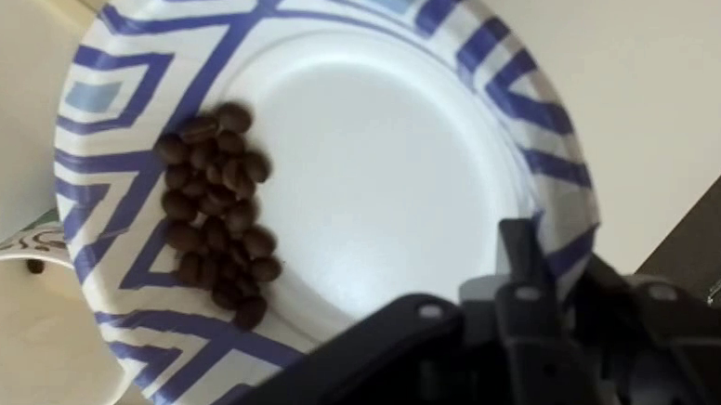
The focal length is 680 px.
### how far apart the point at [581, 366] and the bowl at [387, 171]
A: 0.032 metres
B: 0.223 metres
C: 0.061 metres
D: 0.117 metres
D

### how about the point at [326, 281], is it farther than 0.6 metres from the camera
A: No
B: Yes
A

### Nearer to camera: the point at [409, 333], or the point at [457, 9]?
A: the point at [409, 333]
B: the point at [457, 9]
A

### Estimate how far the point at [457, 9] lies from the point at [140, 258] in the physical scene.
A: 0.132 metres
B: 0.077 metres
A

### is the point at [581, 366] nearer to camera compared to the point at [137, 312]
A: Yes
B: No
A

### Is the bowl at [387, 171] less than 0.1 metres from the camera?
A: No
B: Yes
A

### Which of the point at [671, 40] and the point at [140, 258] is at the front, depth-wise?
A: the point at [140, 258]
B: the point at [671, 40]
A

